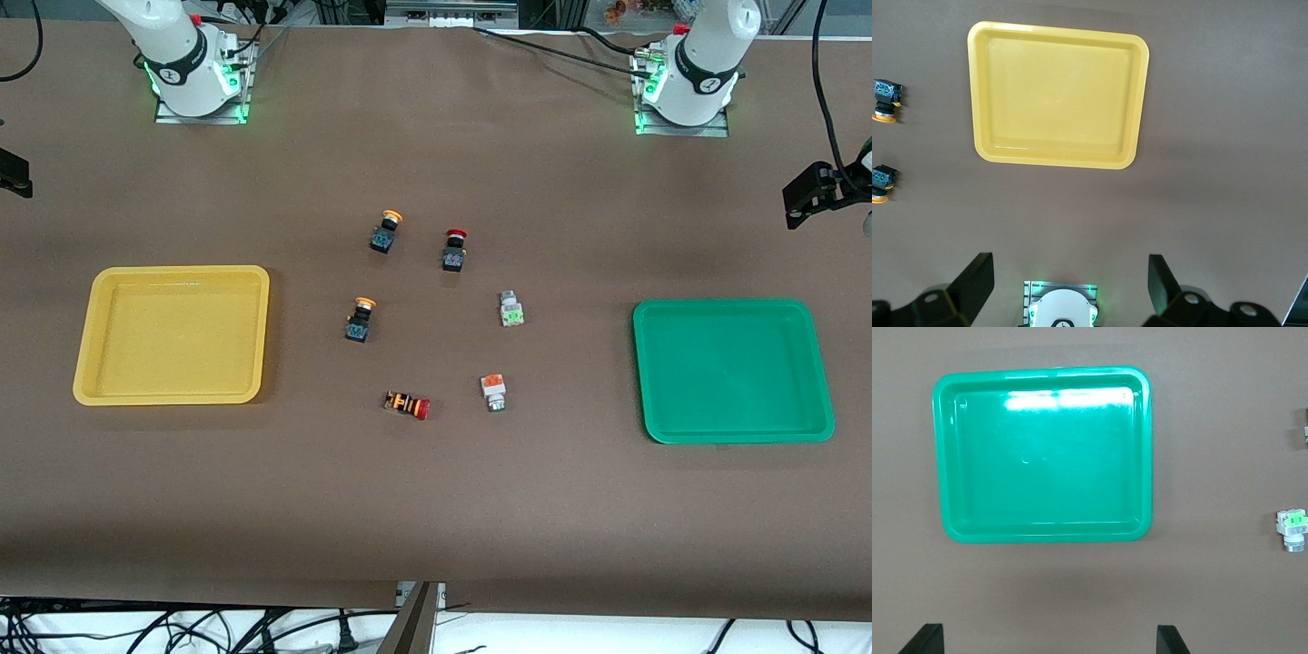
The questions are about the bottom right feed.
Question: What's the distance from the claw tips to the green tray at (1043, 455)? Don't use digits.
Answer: Forty-three centimetres.

